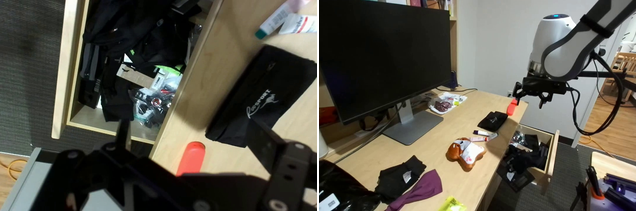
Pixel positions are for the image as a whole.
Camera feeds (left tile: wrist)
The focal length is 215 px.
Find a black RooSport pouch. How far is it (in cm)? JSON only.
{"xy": [262, 90], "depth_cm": 31.2}
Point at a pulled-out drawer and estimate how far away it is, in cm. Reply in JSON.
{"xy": [63, 67], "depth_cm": 41.2}
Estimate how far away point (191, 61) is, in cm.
31.4
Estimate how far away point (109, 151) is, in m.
0.112
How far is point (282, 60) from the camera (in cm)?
28.4
